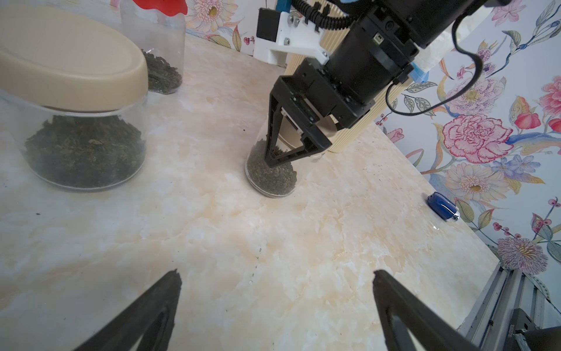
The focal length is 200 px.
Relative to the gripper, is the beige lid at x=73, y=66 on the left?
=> yes
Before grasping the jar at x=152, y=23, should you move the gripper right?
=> no
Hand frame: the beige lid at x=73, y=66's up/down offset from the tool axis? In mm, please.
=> up 87 mm
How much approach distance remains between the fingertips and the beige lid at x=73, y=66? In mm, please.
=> 67 mm
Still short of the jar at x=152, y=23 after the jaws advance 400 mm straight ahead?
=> no
